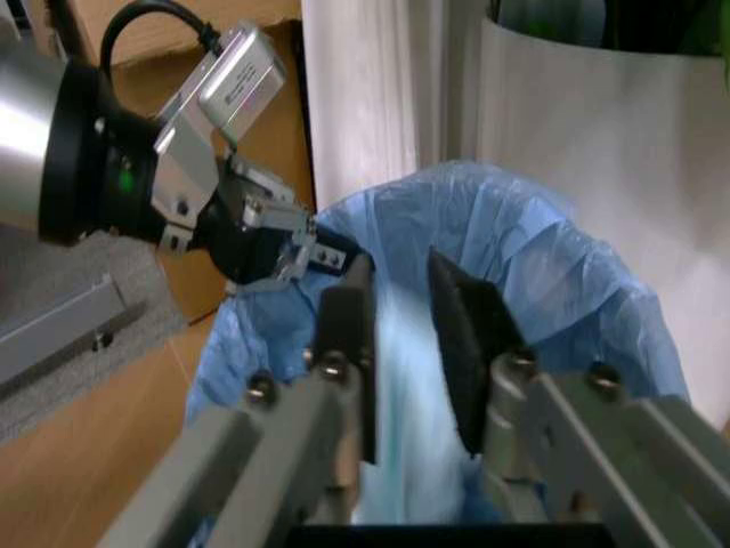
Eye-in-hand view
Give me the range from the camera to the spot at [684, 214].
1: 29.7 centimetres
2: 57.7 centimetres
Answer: 1: 29.7 centimetres
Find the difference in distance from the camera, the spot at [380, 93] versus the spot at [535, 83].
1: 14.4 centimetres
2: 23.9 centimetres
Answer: 2: 23.9 centimetres
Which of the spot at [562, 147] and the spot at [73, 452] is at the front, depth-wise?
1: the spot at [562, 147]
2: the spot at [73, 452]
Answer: 1: the spot at [562, 147]
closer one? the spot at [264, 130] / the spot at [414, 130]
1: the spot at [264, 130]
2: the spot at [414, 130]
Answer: 2: the spot at [414, 130]
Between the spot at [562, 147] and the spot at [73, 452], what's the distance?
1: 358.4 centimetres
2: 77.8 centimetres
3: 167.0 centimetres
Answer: 2: 77.8 centimetres
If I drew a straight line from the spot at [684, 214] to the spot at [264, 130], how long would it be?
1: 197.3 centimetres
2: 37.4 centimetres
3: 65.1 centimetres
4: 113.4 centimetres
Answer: 3: 65.1 centimetres
